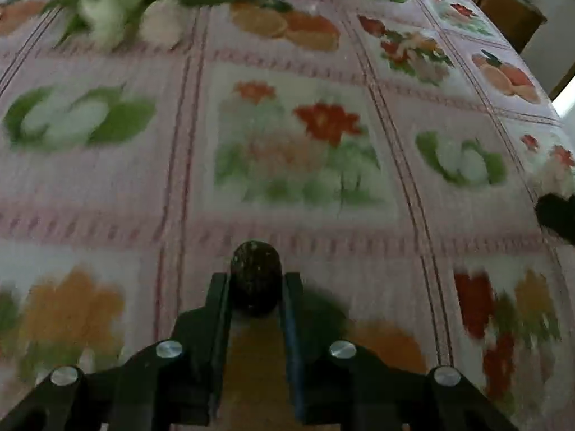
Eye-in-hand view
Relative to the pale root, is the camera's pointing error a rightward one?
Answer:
yes
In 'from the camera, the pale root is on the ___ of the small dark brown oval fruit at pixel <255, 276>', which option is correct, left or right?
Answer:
left
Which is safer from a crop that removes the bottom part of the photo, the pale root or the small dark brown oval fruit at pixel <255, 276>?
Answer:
the pale root
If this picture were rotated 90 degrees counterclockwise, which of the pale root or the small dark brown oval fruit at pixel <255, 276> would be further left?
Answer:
the pale root
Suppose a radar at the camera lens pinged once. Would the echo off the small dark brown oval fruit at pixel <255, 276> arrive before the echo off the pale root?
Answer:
yes
